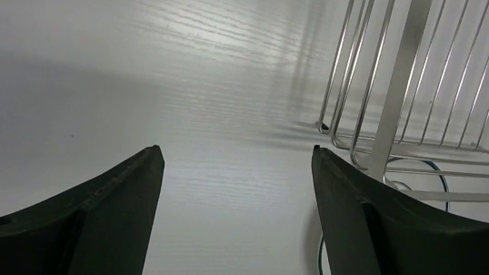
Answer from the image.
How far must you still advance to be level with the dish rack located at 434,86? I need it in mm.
Roughly 178 millimeters ahead of the tips.
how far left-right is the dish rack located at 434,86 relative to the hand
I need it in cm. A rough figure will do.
Maybe 20 centimeters to the right.
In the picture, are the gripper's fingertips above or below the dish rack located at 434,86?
The gripper's fingertips appear below the dish rack located at 434,86 in the picture.
